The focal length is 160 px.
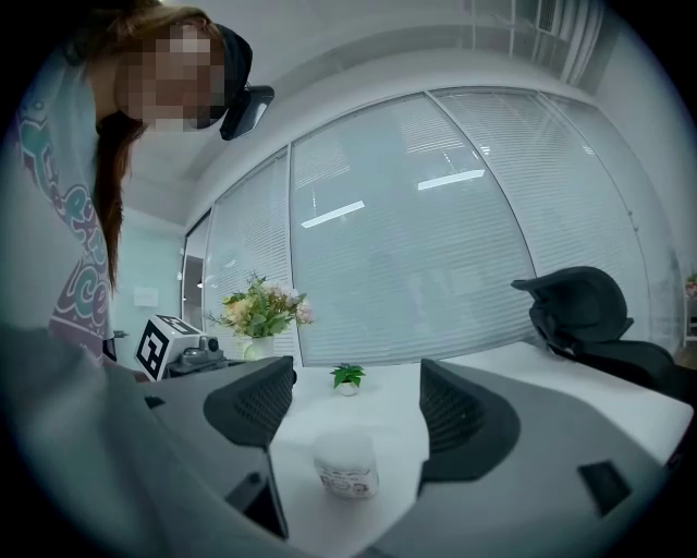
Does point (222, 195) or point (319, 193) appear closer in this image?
point (319, 193)

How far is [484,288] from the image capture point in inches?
20.50

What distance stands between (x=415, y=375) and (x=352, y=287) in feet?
1.370

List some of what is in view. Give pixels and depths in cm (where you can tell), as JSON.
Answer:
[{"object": "container", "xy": [346, 463]}, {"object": "small green plant", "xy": [346, 375], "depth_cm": 39.7}, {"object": "black office chair", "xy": [577, 310]}]

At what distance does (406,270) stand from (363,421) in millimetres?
521

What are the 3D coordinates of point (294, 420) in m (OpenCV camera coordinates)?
(-0.132, 0.314, 0.288)

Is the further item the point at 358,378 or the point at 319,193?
the point at 319,193

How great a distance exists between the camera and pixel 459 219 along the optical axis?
58.1 centimetres

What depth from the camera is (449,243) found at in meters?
0.586

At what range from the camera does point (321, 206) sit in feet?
2.701

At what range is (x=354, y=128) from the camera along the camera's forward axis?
2.764 feet

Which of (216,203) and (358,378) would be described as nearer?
(358,378)

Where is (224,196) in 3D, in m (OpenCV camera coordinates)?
(-1.310, -0.840, 1.316)

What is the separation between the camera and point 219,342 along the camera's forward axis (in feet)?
3.330

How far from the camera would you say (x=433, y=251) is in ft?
1.984

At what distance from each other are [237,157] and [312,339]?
2.034 m

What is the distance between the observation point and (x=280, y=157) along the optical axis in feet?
3.526

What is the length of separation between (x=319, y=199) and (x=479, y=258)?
0.812 meters
